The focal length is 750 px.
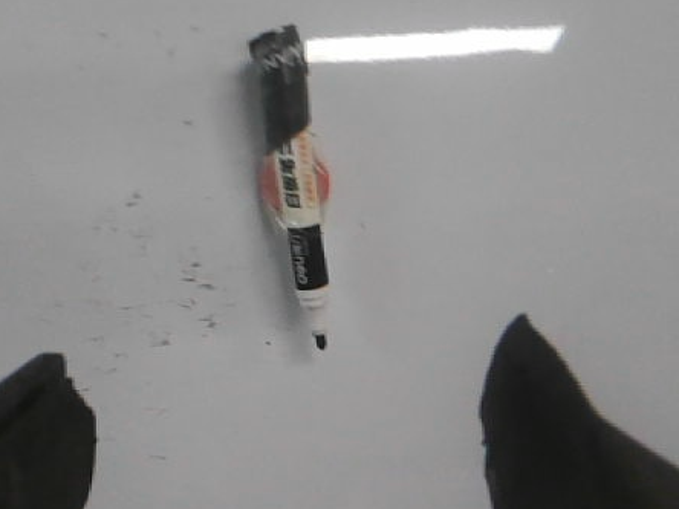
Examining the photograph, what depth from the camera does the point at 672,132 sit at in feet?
1.109

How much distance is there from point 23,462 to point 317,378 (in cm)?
26.2

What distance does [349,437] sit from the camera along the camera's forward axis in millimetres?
357

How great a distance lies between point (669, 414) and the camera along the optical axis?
36.7 cm

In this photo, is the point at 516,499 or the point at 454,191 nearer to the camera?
the point at 516,499

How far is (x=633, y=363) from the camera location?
0.361 m

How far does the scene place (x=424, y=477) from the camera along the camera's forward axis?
0.365m

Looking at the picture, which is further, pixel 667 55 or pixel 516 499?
pixel 667 55

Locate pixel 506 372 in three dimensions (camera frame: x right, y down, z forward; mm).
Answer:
(24, 17, 112)

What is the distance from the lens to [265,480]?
0.358 meters

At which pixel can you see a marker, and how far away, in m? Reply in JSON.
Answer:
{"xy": [294, 184], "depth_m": 0.303}

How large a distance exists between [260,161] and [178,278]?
64 millimetres

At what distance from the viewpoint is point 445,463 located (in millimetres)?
364

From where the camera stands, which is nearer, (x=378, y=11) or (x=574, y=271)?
(x=378, y=11)

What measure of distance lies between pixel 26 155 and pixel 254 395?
14.7 cm

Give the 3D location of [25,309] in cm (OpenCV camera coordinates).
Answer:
(-14.0, 2.4, 32.8)

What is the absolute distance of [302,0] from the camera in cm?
31.0

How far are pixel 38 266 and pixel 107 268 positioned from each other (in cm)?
3.0
